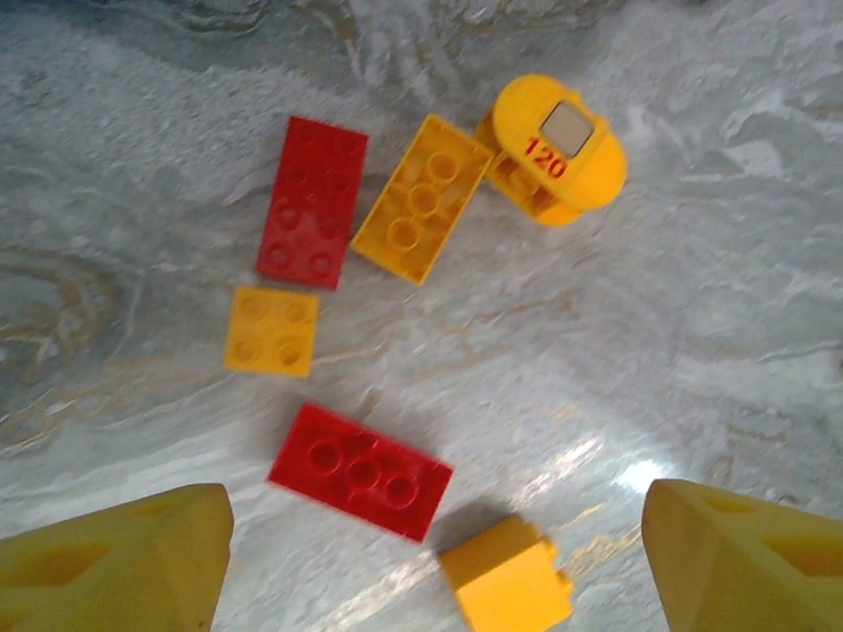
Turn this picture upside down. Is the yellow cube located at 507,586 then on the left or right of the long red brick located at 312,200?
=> Left.
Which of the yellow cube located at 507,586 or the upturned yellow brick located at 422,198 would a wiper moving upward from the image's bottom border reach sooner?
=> The yellow cube.
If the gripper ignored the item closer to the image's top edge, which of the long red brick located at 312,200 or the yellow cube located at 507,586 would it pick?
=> The yellow cube.
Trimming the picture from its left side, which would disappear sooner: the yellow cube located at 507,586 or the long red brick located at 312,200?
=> The long red brick.
